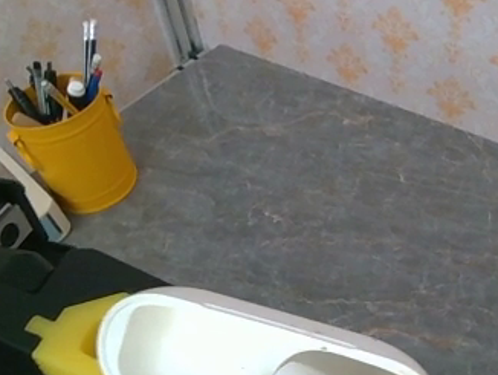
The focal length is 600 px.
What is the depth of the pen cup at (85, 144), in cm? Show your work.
Real span ≈ 9.4 cm
Edges: (28, 163), (121, 134)
Span in pixels = √((121 − 28)² + (163 − 134)²) = 97 px
Depth = focal length × real span ÷ span in pixels = 600 × 9.4 ÷ 97 = 58.1 cm
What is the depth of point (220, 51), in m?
0.841
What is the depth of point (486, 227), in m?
0.569
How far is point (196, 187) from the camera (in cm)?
64.7
